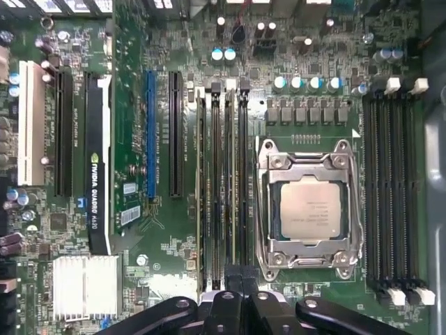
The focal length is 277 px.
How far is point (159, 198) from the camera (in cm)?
20.2
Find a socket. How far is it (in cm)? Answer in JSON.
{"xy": [310, 205], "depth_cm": 19.6}
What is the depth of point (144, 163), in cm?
18.3
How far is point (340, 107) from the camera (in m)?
0.205
